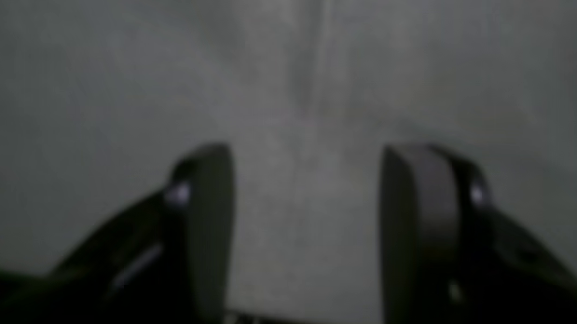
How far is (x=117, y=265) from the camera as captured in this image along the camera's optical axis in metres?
0.08

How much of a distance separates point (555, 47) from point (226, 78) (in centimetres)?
13.1

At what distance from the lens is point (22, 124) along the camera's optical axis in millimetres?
208

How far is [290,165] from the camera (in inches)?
7.67

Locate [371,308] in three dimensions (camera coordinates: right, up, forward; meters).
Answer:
(0.030, -0.053, 0.179)

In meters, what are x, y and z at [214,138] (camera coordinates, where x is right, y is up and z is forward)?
(-0.028, 0.009, 0.200)

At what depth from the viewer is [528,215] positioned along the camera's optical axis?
0.18m

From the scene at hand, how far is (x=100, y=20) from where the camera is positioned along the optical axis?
217mm

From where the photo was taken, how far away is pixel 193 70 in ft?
0.68

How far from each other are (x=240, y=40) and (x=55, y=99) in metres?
0.08

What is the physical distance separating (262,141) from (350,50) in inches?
2.00

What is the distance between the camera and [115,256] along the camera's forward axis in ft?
0.26

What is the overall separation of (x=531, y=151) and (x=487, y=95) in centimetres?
2.7

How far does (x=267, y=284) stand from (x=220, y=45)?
97 mm

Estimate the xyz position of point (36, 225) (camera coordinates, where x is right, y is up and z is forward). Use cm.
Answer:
(-9.6, -2.5, 19.6)

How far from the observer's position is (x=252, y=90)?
0.670 ft

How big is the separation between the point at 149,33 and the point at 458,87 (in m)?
0.13

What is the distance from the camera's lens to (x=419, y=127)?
19.5cm
